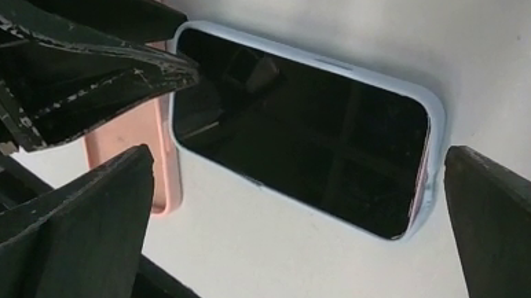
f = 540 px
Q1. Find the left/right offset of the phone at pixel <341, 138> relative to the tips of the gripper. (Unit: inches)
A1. Right: 0.7 in

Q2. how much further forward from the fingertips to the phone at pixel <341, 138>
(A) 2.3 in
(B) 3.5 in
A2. (A)

